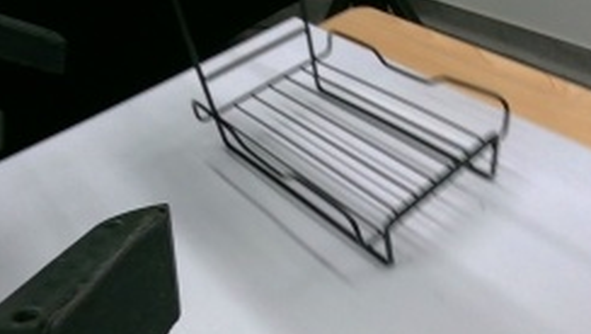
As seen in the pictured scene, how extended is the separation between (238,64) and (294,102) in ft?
0.33

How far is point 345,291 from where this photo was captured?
324mm

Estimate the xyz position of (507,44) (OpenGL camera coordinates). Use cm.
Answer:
(66.0, 38.1, -158.7)

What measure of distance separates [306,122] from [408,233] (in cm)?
16.1

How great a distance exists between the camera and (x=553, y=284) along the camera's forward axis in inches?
11.67

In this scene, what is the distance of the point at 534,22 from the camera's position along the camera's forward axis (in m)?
1.50

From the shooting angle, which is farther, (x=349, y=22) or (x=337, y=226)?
(x=349, y=22)

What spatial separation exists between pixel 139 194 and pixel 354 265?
0.19 m

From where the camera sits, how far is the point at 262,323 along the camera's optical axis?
319 millimetres

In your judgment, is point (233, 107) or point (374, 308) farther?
point (233, 107)

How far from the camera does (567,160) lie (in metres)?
0.37

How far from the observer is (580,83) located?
4.556ft

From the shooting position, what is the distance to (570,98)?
45.0cm

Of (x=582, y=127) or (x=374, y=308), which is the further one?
(x=582, y=127)

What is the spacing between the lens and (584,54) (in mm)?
1412

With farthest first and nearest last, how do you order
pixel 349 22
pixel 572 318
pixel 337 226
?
pixel 349 22 > pixel 337 226 > pixel 572 318

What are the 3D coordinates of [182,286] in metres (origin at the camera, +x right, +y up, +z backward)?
(-0.073, -0.079, -0.353)

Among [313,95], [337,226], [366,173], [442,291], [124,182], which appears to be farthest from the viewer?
[313,95]

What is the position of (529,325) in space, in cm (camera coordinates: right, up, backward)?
(13.2, -8.9, -28.0)

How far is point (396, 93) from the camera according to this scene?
47.5 cm

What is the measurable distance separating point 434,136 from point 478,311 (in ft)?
0.55

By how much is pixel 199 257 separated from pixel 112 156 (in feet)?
0.53

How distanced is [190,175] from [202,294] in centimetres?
12.5
